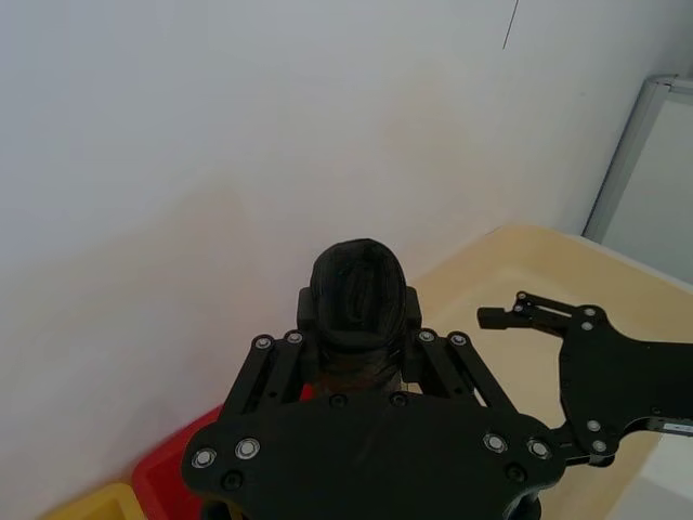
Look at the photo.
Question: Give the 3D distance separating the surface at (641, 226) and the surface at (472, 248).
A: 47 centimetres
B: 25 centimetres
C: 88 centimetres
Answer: A

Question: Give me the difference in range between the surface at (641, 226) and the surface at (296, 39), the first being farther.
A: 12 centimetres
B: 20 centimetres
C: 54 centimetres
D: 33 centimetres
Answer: C

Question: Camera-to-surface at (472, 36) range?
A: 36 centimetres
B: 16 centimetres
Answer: A

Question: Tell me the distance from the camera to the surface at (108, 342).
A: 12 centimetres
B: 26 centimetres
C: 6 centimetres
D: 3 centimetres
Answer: B

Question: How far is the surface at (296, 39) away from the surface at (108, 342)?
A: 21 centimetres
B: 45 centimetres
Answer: A

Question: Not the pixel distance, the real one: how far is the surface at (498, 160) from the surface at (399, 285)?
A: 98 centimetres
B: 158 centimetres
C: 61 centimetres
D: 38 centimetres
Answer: D

